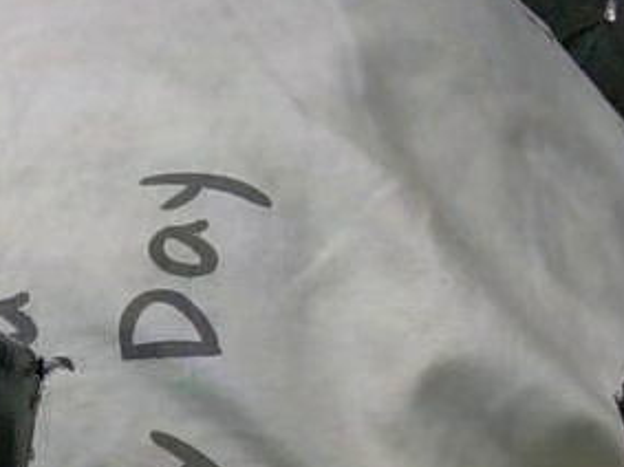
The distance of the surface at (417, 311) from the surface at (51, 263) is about 8.6 cm.
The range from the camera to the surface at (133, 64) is 27.2 cm.
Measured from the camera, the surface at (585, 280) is 24.1 cm away.
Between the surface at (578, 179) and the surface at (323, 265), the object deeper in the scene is the surface at (578, 179).
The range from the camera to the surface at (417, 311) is 20.6 cm.
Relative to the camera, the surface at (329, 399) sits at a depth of 19.3 cm.
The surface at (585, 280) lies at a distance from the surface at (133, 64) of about 14.3 cm.
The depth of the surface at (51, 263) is 21.0 cm.
